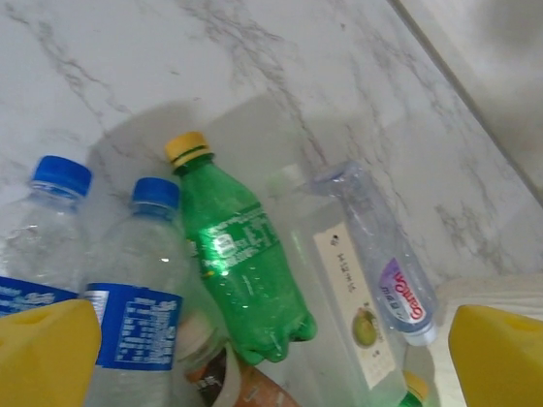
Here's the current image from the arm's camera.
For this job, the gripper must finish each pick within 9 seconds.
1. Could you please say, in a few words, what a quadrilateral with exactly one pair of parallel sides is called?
A trapezoid (or trapezium)
2. How far does the camera sit from the spot at (389, 110) (centimetres)? No need to be exact. Leave out the unit.
43
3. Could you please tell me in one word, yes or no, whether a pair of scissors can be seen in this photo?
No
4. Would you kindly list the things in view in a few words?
Several plastic bottles, marbled surface, yellow gripper fingers
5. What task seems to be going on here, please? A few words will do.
Picking up or sorting plastic bottles
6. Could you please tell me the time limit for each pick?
Each pick must be finished within 9 seconds.
